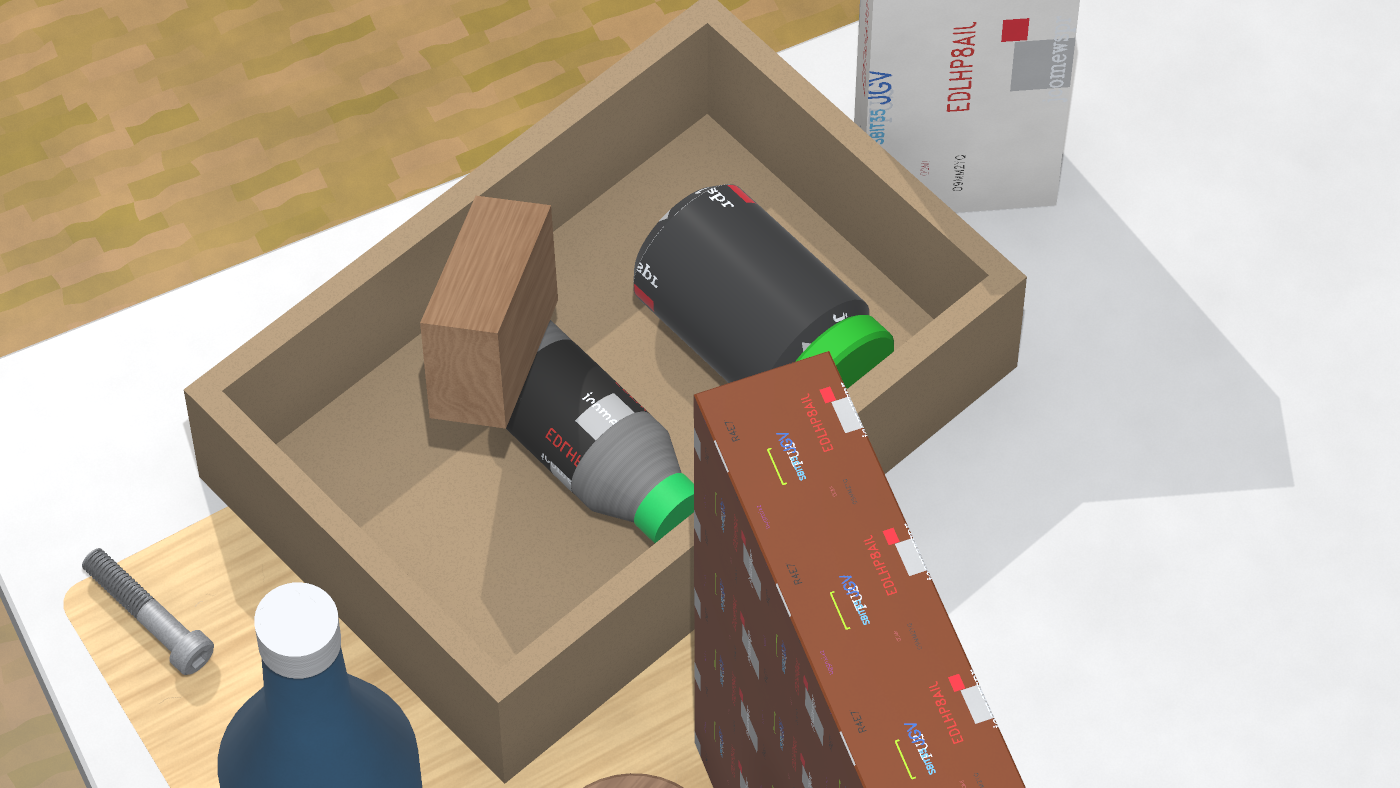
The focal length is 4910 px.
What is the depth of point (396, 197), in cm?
306.1
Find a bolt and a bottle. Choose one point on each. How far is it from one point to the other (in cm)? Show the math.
Bolt: at (150, 613), depth ≈ 207.7 cm
Bottle: at (599, 439), depth ≈ 208.1 cm
Gap across the image ≈ 20.4 cm
Depth gap = 208.1 − 207.7 = 0.4 cm
Total distance = √(gap across the image² + depth gap²) = √(20.4² + 0.4²) = 20.4 cm
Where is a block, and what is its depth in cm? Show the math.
Position in the image: (489, 312)
Edge pixels: (445, 419), (533, 203)
Apparent span = √((533 − 445)² + (419 − 203)²) = 233 px
True span ≈ 10.1 cm
Distance from the camera = focal length × true span / apparent span = 4910 × 10.1 / 233 = 212.8 cm
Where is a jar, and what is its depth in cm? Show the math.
Position in the image: (751, 291)
Edge pixels: (707, 362), (808, 250)
Apparent span = √((808 − 707)² + (362 − 250)²) = 151 px
True span ≈ 6.5 cm
Distance from the camera = focal length × true span / apparent span = 4910 × 6.5 / 151 = 211.4 cm
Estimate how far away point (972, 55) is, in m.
2.09
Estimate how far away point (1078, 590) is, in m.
2.10
